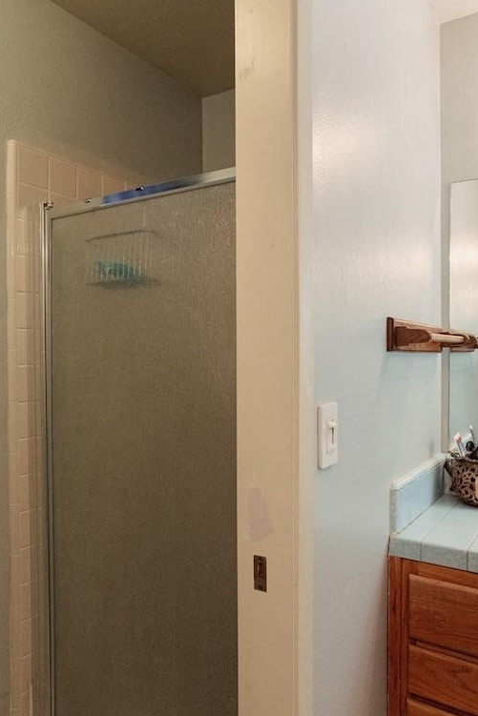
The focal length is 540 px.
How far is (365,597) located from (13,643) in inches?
42.6

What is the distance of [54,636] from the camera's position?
162 centimetres

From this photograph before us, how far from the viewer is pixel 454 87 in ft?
6.41

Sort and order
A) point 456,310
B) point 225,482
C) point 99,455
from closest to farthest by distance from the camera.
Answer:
1. point 225,482
2. point 99,455
3. point 456,310

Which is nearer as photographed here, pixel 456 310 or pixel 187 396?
pixel 187 396

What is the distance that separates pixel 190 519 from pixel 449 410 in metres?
1.08

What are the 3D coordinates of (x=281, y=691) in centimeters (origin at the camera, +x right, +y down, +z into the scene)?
(8, 62, 96)

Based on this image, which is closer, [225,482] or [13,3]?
[225,482]

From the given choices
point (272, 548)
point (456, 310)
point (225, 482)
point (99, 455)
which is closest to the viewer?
point (272, 548)

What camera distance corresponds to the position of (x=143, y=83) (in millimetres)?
2234

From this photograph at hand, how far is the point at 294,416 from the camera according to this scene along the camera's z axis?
38.2 inches

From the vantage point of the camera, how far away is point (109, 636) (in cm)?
148

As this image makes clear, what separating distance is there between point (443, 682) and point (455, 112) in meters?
1.80

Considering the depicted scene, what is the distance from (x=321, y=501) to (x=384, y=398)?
0.44 m

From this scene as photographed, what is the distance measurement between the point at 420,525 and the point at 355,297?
717 mm

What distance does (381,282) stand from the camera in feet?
4.55

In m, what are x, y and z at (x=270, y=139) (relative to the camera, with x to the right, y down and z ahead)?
(0.06, -0.40, 1.02)

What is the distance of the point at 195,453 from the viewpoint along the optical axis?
131 cm

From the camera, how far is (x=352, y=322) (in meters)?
1.22

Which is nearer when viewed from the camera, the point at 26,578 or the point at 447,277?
the point at 26,578

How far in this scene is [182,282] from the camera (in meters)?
1.33

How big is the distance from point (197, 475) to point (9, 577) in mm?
774

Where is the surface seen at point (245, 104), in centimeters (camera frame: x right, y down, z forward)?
(1, -47, 105)
